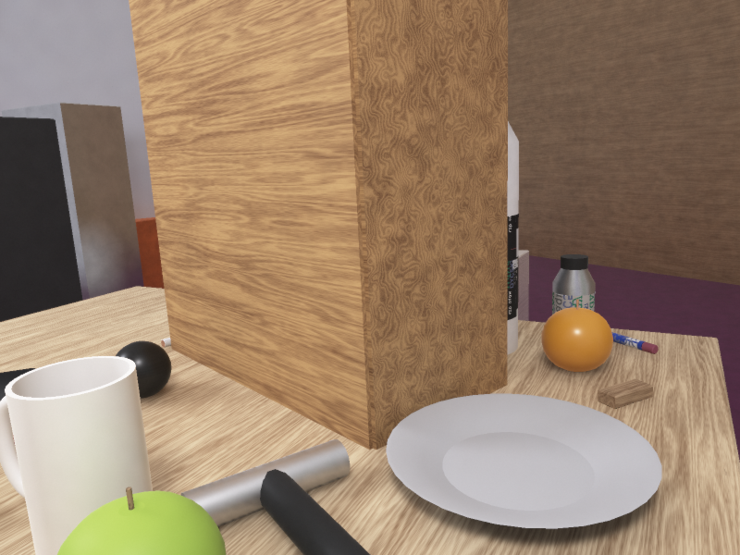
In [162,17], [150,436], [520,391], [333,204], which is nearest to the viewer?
[333,204]

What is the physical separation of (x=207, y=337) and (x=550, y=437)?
1.236ft

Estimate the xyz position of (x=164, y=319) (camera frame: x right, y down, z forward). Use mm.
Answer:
(-309, 63, 863)

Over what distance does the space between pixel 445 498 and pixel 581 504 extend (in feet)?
0.275

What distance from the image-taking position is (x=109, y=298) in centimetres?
102.4

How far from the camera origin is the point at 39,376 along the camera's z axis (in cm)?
34.3

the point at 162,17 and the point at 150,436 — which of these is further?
the point at 162,17

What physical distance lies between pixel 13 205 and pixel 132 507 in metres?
1.566

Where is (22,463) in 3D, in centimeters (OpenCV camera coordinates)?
(-18.8, 10.1, 31.1)

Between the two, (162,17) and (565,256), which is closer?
(162,17)

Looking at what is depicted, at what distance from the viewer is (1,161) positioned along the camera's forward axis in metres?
1.509

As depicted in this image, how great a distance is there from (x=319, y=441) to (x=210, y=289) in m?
0.228

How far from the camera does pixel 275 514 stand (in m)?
0.347

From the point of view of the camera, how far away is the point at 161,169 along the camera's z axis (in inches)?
25.65

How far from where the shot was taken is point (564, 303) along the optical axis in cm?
65.5

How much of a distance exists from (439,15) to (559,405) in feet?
1.056

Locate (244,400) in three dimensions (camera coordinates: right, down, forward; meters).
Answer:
(-0.120, 0.119, 0.552)

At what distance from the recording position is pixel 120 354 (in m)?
0.552

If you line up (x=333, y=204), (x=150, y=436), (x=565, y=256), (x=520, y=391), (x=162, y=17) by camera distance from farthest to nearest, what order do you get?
(x=565, y=256), (x=162, y=17), (x=520, y=391), (x=150, y=436), (x=333, y=204)

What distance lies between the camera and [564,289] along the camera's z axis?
652mm

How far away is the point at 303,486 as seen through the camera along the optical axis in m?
0.384

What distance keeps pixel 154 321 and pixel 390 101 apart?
0.587 metres

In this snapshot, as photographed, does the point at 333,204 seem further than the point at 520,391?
No
